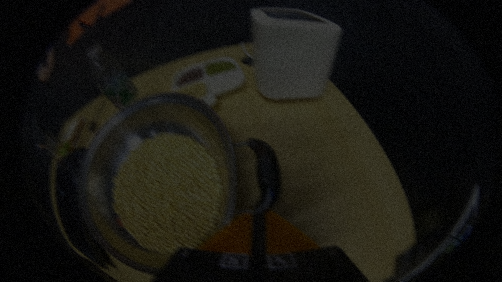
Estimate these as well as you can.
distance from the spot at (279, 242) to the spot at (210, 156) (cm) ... 17.0
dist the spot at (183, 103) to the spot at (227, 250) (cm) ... 21.0
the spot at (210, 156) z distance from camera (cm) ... 22.7
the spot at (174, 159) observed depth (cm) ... 23.0
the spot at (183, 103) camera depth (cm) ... 21.6
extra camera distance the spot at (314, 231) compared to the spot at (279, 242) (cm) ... 8.5
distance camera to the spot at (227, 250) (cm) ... 7.3
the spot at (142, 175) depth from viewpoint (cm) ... 21.9
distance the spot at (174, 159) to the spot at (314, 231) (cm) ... 22.6
